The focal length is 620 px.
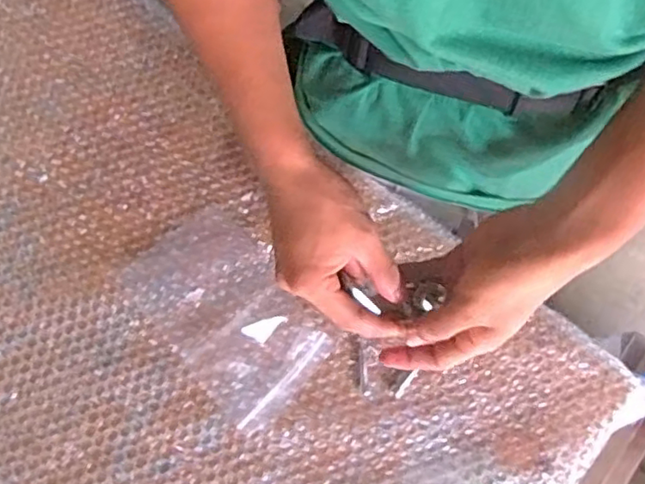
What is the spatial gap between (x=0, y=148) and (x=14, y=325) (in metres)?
0.168

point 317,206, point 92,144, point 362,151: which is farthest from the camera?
point 92,144

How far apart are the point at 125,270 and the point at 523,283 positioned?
0.344 meters

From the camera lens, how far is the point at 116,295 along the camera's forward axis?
54.9 centimetres

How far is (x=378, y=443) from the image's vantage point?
52.9 cm

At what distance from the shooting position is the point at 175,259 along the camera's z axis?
55.8 cm

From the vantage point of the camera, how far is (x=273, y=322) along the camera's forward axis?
0.541 metres

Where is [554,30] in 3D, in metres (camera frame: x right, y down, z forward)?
(0.118, -0.107, 0.315)

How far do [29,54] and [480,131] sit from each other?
1.457 ft

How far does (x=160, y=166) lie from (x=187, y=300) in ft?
0.426

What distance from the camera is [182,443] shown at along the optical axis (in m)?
0.529

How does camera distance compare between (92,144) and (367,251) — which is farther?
(92,144)

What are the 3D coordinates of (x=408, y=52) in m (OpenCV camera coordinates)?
(0.052, -0.114, 0.375)

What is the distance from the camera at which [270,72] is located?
0.417 meters

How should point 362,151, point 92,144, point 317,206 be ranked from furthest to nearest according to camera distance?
1. point 92,144
2. point 362,151
3. point 317,206

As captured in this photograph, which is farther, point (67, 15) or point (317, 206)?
point (67, 15)

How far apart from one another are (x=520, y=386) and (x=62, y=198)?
44.8cm

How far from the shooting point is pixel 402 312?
45.7 centimetres

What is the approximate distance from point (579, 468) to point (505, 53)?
1.209ft

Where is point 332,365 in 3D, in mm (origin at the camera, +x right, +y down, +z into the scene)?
(9, 108, 542)

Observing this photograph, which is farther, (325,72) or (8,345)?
(8,345)

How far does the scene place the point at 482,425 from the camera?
1.757 feet

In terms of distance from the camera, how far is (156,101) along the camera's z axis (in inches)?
23.44
